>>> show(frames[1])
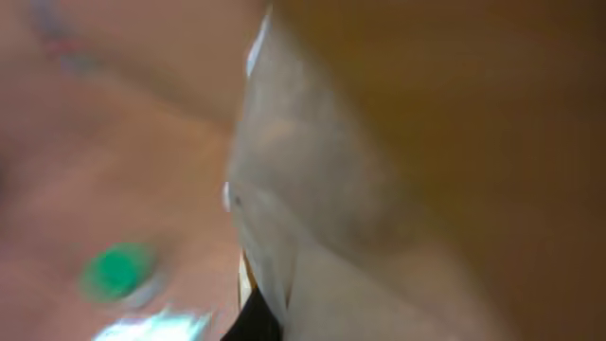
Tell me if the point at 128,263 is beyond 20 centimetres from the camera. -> Yes
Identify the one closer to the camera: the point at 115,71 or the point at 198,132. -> point at 198,132
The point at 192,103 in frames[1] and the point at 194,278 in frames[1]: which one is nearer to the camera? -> point at 194,278 in frames[1]
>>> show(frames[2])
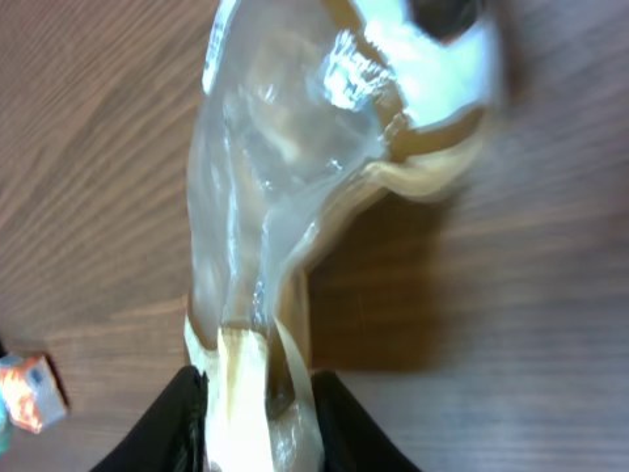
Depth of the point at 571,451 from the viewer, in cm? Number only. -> 15.9
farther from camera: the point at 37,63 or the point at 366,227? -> point at 37,63
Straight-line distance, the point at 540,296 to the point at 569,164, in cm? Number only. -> 4.4
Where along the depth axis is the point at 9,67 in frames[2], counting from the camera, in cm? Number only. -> 25.0
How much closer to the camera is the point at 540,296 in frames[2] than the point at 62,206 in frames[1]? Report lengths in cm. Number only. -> 39.3
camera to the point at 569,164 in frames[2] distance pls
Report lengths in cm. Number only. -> 13.6
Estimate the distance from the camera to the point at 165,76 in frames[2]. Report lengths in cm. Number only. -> 19.6
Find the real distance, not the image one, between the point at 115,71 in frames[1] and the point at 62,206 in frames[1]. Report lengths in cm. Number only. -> 38.5
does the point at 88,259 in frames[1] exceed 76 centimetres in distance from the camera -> No
